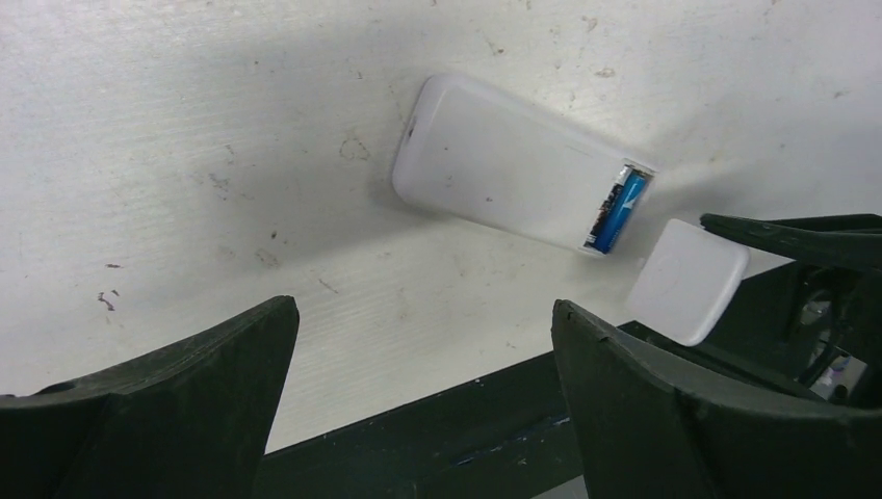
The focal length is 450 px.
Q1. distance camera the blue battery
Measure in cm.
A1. 22.3 cm

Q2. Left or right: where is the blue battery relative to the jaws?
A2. right

